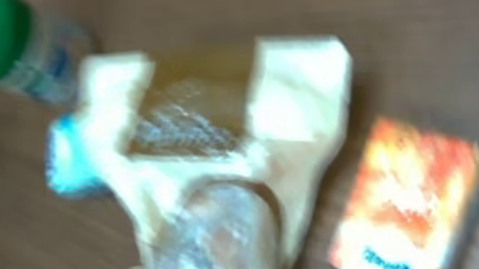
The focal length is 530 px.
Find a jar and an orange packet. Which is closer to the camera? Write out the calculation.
Jar: at (21, 47), depth ≈ 36.0 cm
Orange packet: at (422, 177), depth ≈ 23.5 cm
Depths: 23.5 < 36.0
Closer to the camera: orange packet
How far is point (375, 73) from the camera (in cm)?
28.4
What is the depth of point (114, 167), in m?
0.287
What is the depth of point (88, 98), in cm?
30.4
